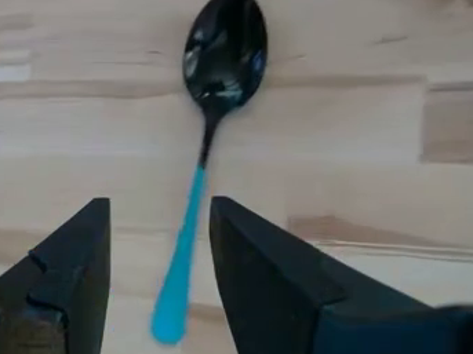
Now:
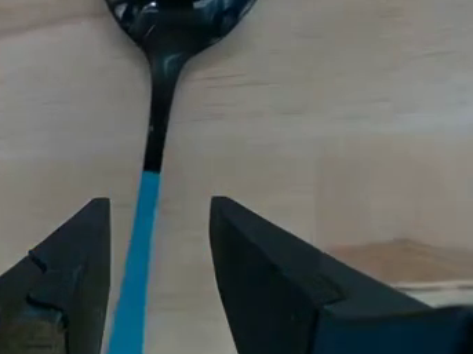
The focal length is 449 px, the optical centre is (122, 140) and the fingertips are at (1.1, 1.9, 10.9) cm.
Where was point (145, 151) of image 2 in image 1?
[198, 157]
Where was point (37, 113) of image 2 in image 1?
[148, 135]
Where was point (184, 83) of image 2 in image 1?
[221, 126]
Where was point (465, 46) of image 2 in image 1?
[365, 120]
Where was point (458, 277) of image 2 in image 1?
[362, 240]
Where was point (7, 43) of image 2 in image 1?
[138, 101]
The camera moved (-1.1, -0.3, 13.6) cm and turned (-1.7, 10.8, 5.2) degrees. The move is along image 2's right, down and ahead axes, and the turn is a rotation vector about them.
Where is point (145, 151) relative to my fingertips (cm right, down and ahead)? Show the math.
Match in image 1: (198, 157)
Lens distortion: small
Corrected for the turn = (198, 157) rotated by (1.7, -10.8, -5.2) degrees = (113, 140)
Parallax in x = 113 - 145 = -32 px
Pixels from centre = 113 - 122 = -9 px
Depth = (focal length * move right - pixels from centre * move ahead) / parallax = (449 * (-1.1) - (-9) * 13.6) / (-32) = (-493.9 - (-122.4)) / (-32) = -371.5 / (-32) = 11.6 cm
Right of the camera = (x - centre x) * depth / focal length = (145 - 122) * 11.6 / 449 = 0.6 cm
Down from the camera = (y - centre y) * depth / focal length = (151 - 140) * 11.6 / 449 = 0.3 cm
From the fingertips = (right, down, depth) - fingertips = (0.6, 0.3, 11.6) - (1.1, 1.9, 10.9) = (-0.5, -1.6, 0.7) cm
Would closing now pinch that exact spot? maybe
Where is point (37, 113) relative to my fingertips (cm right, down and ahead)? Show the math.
Match in image 1: (148, 135)
Lens distortion: small
Corrected for the turn = (148, 135) rotated by (1.7, -10.8, -5.2) degrees = (62, 123)
Parallax in x = 62 - 37 = 25 px
Pixels from centre = 62 - 122 = -60 px
Depth = (focal length * move right - pixels from centre * move ahead) / parallax = (449 * (-1.1) - (-60) * 13.6) / 25 = (-493.9 - (-816)) / 25 = 322.1 / 25 = 12.9 cm
Right of the camera = (x - centre x) * depth / focal length = (37 - 122) * 12.9 / 449 = -2.4 cm
Down from the camera = (y - centre y) * depth / focal length = (113 - 140) * 12.9 / 449 = -0.8 cm
From the fingertips = (right, down, depth) - fingertips = (-2.4, -0.8, 12.9) - (1.1, 1.9, 10.9) = (-3.5, -2.7, 2.0) cm
Would closing now pinch that exact spot? no
